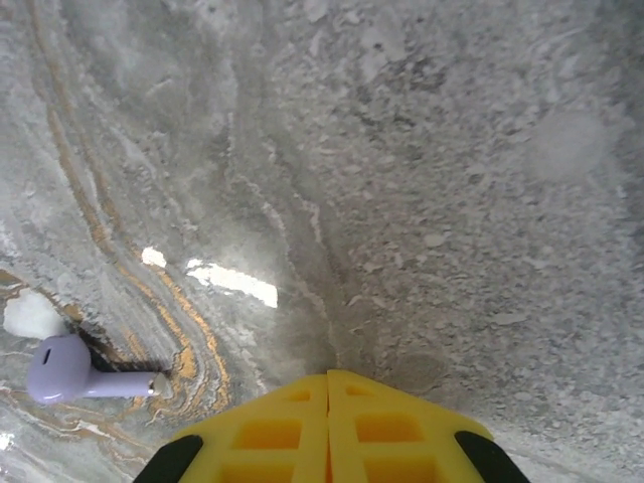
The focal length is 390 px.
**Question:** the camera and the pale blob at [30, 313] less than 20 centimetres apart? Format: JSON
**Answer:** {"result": true}

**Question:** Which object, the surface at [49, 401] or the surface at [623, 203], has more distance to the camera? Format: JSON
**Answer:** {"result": "surface at [49, 401]"}

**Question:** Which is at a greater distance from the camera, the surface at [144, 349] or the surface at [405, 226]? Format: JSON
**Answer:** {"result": "surface at [144, 349]"}

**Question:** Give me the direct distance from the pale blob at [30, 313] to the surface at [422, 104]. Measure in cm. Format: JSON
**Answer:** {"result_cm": 10.8}

